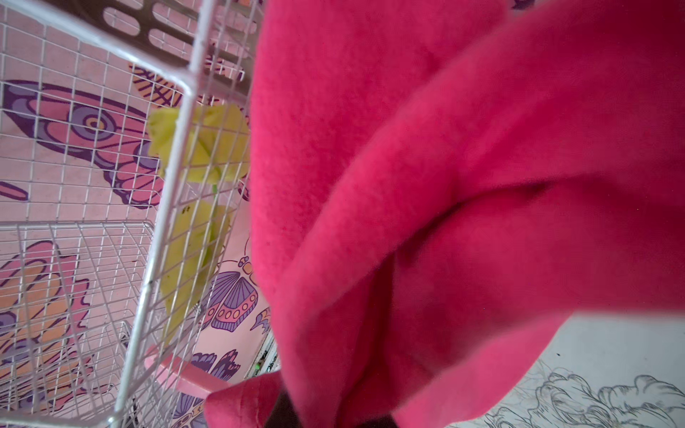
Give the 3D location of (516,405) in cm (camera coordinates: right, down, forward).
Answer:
(17.9, 17.8, 23.3)

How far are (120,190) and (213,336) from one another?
9.77 inches

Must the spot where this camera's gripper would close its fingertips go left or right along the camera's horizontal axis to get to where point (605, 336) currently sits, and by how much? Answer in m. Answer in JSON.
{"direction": "right", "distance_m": 0.237}

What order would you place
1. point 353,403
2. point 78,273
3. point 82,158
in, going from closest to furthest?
point 353,403 < point 82,158 < point 78,273

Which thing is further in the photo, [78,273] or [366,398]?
[78,273]

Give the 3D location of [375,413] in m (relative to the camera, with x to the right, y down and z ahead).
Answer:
(0.011, 0.051, 0.064)

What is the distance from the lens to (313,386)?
0.220ft

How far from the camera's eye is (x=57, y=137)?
7.44 inches

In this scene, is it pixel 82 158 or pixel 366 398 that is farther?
pixel 82 158

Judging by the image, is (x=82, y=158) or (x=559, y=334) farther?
(x=559, y=334)

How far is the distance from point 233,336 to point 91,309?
8.27 inches

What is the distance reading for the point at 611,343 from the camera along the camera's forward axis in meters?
0.206

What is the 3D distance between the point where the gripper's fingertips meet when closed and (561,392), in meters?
0.264

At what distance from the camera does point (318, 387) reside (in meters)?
0.063

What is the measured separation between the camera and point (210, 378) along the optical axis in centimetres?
15.5

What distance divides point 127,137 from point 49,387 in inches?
10.59

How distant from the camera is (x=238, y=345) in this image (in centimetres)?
42.5

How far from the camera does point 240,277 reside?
359 millimetres

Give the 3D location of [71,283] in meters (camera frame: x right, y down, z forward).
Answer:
(-0.243, 0.065, 0.223)

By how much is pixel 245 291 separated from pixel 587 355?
39.9 cm

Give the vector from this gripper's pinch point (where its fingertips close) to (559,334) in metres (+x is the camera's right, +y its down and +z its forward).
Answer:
(0.212, 0.059, 0.129)

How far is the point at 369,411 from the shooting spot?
0.063 meters

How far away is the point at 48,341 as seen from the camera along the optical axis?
22.9cm

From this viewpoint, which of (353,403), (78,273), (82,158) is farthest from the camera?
(78,273)

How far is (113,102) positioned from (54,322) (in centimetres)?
20.5

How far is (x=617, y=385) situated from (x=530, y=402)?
6.7 centimetres

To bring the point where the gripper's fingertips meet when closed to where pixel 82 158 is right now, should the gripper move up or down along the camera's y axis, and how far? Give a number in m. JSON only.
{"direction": "up", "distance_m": 0.090}
